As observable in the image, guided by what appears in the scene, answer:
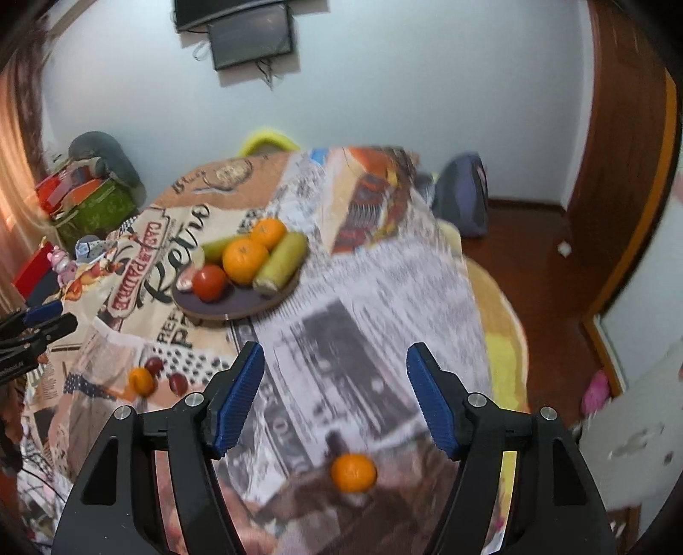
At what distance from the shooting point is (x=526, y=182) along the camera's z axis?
134.3cm

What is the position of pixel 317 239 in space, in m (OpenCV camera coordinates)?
(-0.027, -0.070, 0.419)

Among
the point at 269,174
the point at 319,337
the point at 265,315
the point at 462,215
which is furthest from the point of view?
the point at 462,215

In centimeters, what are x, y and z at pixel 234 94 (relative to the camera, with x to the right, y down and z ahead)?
(-49.9, -94.4, 101.0)

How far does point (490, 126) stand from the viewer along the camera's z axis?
110.9cm

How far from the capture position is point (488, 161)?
1269 mm

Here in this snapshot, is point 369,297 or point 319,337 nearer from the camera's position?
point 319,337

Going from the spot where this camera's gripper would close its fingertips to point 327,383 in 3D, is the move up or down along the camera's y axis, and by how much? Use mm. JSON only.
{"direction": "down", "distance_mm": 64}

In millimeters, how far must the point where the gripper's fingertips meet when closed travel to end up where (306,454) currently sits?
142

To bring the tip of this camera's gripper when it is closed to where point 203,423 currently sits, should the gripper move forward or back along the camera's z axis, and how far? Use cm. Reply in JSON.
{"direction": "back", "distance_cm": 6.4}

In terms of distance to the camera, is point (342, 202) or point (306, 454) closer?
point (306, 454)

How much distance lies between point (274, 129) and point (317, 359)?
1.283 m

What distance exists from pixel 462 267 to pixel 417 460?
267 mm

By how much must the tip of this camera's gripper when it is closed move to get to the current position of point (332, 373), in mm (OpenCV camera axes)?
(-2, 56, 131)

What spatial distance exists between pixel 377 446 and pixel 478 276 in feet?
0.972

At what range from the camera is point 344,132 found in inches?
47.15

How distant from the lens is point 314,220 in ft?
1.458

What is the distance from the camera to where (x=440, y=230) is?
45.9cm

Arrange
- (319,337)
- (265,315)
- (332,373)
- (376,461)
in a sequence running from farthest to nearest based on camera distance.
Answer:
(265,315), (319,337), (332,373), (376,461)

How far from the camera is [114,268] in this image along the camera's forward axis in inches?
15.34

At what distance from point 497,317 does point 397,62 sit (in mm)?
1265

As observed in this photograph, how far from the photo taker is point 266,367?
0.268 metres

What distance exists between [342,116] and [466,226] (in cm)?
84.2

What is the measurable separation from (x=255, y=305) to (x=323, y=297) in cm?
8.5

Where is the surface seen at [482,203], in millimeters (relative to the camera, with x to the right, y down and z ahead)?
(774, -413, 1181)

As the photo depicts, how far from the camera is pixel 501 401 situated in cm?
24.0

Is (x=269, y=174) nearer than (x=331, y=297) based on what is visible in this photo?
No
